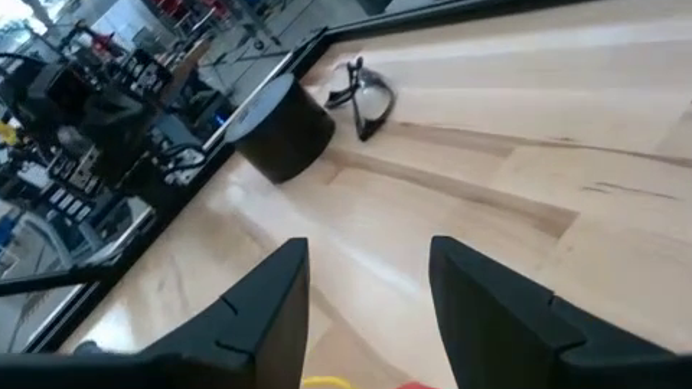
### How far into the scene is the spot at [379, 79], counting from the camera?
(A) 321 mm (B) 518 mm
(B)

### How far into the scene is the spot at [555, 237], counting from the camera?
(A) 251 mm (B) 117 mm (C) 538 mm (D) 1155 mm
(A)

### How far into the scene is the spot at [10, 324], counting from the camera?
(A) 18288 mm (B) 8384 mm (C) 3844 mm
(C)

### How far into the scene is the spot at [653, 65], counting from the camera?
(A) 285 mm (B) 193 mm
(A)

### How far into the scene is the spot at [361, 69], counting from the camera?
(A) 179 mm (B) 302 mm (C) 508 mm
(C)

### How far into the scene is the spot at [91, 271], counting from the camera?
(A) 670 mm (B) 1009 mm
(A)

